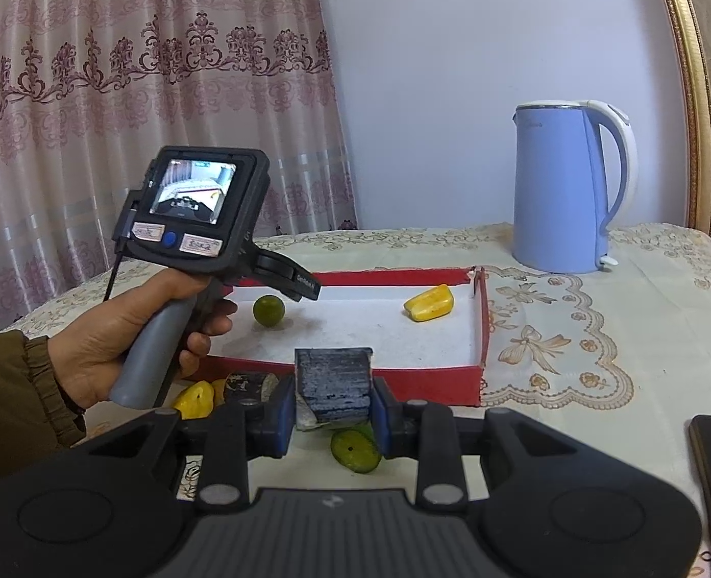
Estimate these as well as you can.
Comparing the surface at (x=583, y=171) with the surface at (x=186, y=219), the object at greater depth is the surface at (x=583, y=171).
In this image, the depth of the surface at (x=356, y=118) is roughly 55 inches.
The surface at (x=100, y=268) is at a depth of 36 inches.
